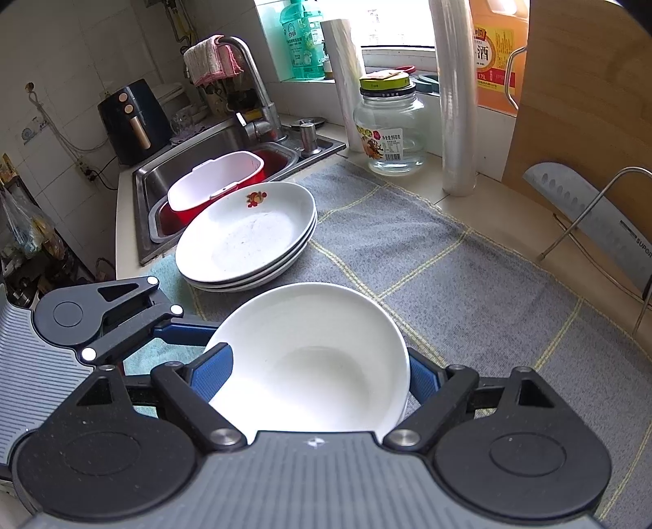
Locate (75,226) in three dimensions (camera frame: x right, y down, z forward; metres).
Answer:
(-1.523, -0.333, 1.455)

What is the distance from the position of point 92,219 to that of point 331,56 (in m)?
1.817

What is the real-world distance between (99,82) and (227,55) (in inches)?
53.40

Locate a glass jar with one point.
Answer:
(390,130)

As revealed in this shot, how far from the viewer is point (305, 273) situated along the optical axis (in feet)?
1.067

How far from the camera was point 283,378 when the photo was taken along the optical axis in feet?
0.511

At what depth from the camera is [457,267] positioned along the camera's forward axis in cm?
29.0

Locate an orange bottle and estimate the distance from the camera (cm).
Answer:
(497,56), 25.1 cm

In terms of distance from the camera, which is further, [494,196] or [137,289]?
[494,196]

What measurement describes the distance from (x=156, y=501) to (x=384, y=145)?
445 millimetres

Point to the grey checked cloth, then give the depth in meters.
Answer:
(448,280), 0.281 meters

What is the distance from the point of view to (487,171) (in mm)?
378

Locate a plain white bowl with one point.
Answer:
[309, 358]

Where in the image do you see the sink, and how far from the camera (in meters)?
(162, 179), 0.891 meters

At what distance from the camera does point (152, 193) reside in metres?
0.802

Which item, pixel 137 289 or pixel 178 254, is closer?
pixel 137 289

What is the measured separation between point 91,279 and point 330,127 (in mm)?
1833

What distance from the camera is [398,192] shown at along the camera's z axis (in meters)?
0.395

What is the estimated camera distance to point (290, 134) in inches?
26.07

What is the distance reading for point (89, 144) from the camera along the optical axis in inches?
50.42

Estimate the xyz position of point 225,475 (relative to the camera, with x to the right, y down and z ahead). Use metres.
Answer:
(-0.016, 0.036, 0.045)

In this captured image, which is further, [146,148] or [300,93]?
[146,148]
